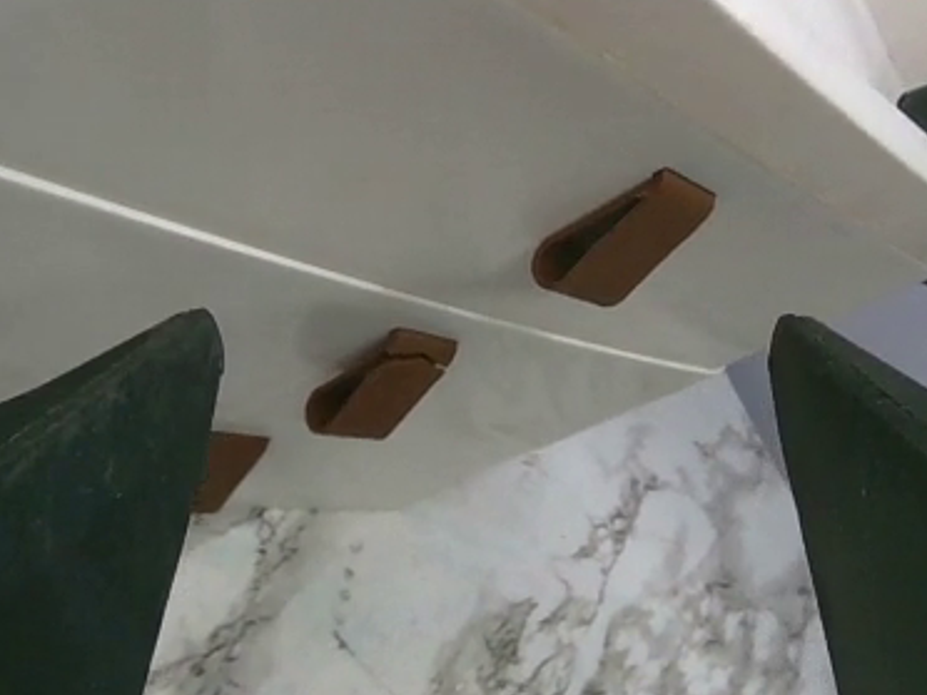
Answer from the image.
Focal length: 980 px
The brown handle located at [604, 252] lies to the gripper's right.
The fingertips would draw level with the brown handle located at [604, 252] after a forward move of 42 millimeters.
